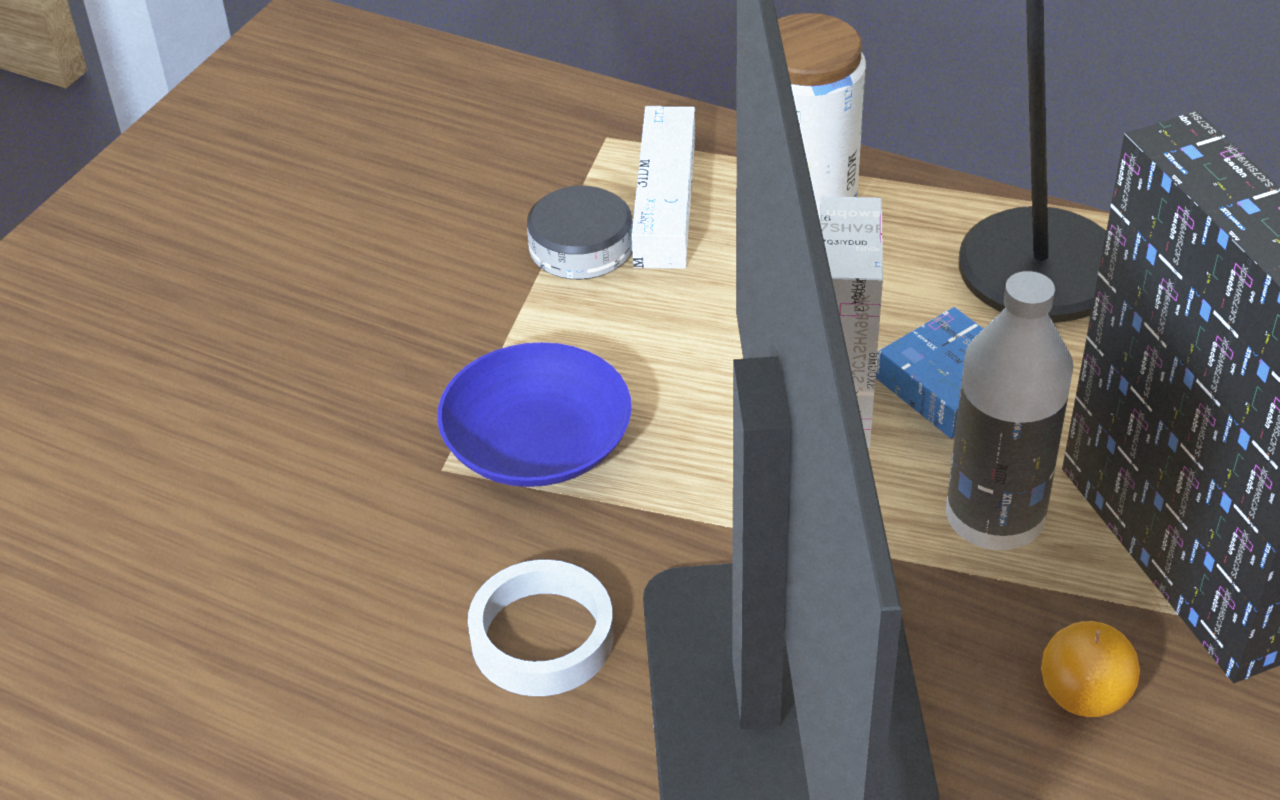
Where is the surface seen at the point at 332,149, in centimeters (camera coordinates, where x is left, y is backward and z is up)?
(26.9, -162.9, 21.9)

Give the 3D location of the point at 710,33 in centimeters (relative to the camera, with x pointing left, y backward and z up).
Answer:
(-11.3, -298.2, 58.7)

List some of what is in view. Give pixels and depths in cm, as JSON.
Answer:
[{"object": "box", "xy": [664, 188], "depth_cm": 151.9}, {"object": "bottle", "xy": [1010, 420], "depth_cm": 119.3}]

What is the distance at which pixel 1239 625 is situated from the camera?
116.7 cm

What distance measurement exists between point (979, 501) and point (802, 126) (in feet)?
1.19

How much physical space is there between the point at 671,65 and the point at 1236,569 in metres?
1.91

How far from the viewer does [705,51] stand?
9.668 feet

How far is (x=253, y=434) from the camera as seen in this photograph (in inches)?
54.54

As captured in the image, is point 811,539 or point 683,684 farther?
point 683,684

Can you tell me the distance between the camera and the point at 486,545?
130.1cm

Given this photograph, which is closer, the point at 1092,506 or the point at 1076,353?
the point at 1092,506

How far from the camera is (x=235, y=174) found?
1609mm

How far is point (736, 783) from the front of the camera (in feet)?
3.75

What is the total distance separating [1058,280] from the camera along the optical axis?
1.45 m

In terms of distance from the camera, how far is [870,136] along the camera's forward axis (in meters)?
2.78

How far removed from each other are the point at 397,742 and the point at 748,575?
10.79 inches

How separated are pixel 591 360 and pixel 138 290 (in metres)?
0.39

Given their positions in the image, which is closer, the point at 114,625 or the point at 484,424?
the point at 114,625
